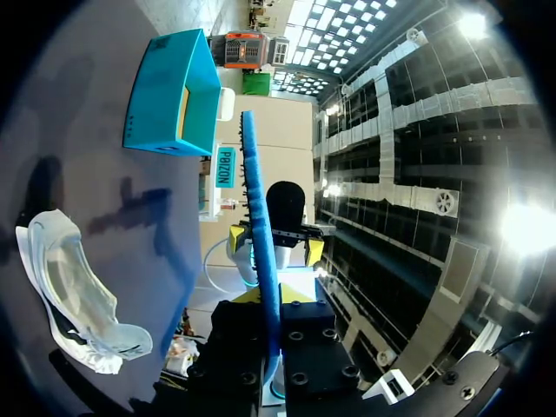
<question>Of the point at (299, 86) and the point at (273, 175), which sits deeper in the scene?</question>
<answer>point at (299, 86)</answer>
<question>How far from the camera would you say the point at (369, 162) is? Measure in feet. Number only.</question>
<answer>17.3</answer>
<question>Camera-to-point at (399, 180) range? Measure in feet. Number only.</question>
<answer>13.8</answer>
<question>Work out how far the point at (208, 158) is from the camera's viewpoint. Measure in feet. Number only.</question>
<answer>5.4</answer>
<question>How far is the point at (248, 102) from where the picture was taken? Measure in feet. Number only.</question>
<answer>7.5</answer>
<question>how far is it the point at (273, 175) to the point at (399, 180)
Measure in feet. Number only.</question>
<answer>12.8</answer>
